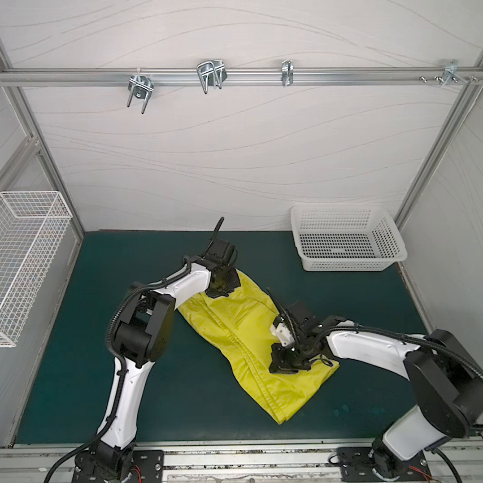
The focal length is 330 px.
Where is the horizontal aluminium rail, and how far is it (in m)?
(456, 75), 0.756 m
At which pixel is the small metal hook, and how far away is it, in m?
(287, 79), 0.792 m
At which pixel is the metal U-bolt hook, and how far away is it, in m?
(141, 86), 0.805 m
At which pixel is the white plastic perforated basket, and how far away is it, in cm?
(367, 238), 121.4 cm
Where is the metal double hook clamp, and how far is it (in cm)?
(213, 73), 78.2 cm
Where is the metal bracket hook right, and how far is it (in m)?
(450, 69), 0.778 m
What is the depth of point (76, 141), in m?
0.972
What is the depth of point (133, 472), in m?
0.740
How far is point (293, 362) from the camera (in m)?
0.788
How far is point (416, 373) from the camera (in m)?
0.467
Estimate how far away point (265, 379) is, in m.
0.867
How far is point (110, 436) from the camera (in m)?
0.639
